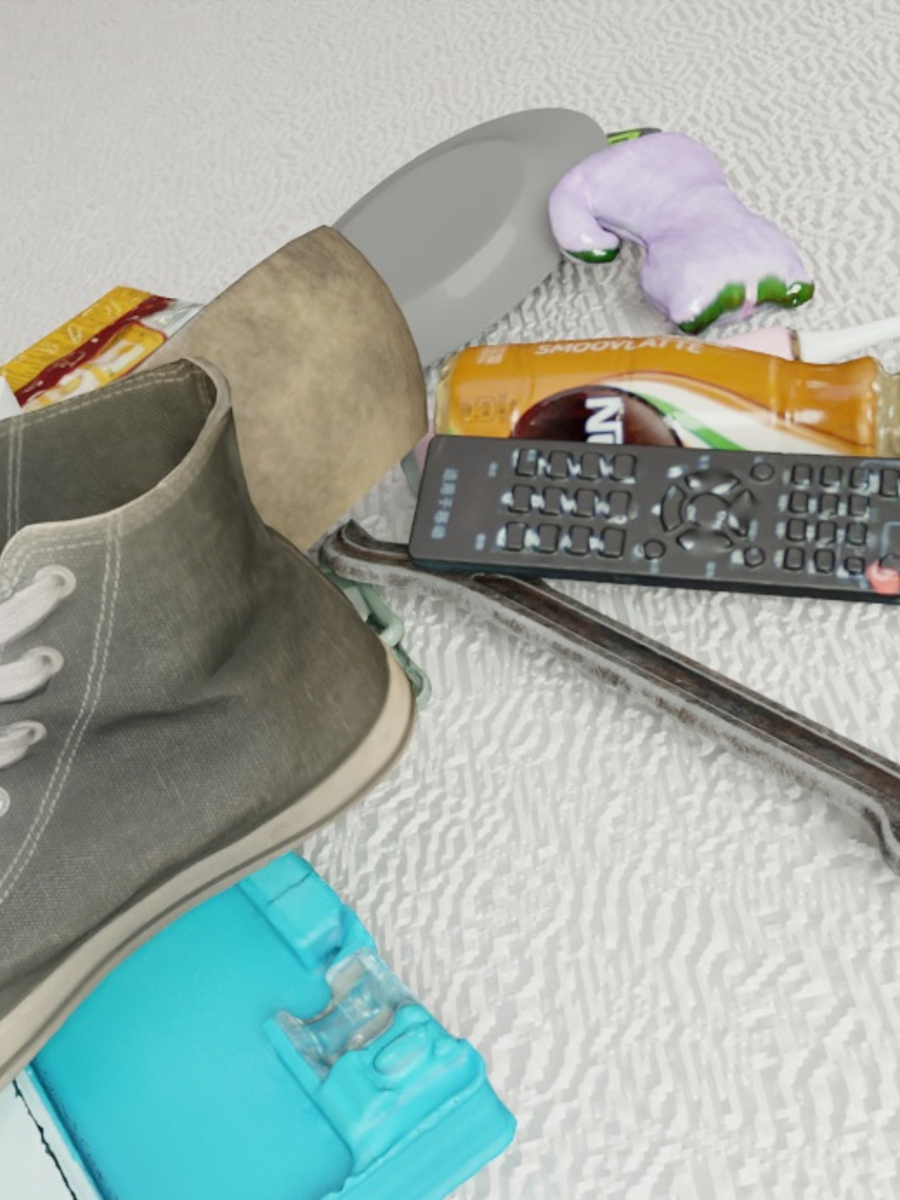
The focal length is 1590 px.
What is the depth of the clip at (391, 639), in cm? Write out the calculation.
Edges: (326, 567), (425, 704)
True size ≈ 5.5 cm
Size in pixels = sqrt((425 - 326)^2 + (704 - 567)^2) = 169 px
Depth = focal length * true size / size in pixels = 1590 * 5.5 / 169 = 51.7 cm
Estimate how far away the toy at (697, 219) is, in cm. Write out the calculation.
Edges: (629, 131), (789, 308)
True size ≈ 9.2 cm
Size in pixels = sqrt((789 - 629)^2 + (308 - 131)^2) = 239 px
Depth = focal length * true size / size in pixels = 1590 * 9.2 / 239 = 61.2 cm
